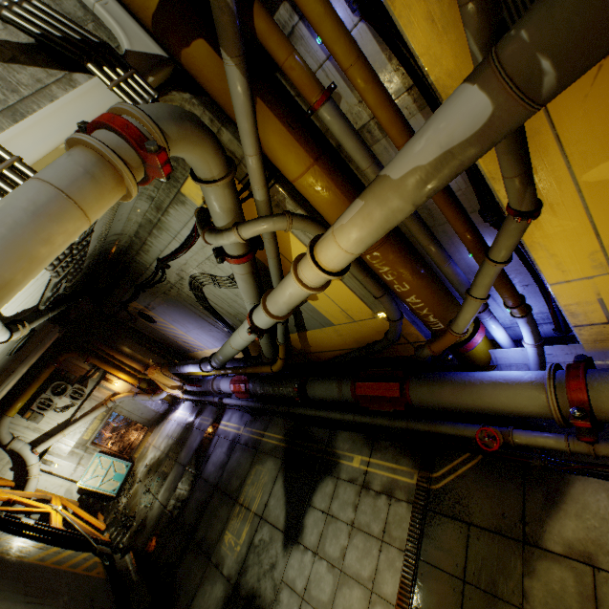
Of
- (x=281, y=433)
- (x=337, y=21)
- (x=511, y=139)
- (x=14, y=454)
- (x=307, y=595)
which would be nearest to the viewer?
(x=511, y=139)

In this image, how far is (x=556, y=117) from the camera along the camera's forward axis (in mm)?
2829

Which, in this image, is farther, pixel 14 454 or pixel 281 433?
pixel 14 454

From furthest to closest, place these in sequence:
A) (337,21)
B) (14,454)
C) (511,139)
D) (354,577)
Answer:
(14,454)
(354,577)
(337,21)
(511,139)

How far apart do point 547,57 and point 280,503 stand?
30.6 ft

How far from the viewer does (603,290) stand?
13.3 ft

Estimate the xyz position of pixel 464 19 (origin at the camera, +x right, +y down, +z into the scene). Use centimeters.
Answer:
(118, -211, 226)

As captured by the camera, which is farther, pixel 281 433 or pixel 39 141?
pixel 281 433

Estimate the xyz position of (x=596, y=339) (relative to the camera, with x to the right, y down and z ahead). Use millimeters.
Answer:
(4592, 557, 4809)

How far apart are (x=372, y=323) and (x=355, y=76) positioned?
4746 millimetres

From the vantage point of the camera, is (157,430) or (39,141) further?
(157,430)

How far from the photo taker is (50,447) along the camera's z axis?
51.1 ft

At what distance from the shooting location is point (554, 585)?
156 inches

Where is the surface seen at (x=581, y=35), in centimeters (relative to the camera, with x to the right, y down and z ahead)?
(144, -139, 158)

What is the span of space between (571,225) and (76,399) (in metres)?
20.9

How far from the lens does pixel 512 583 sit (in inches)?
166

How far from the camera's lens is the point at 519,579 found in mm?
4192

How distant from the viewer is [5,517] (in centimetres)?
1091

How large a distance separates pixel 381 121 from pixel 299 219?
171 centimetres

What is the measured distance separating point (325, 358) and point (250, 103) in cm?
738

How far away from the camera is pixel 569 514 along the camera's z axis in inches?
166

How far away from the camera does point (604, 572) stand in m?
3.73

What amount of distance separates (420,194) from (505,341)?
4.49 metres
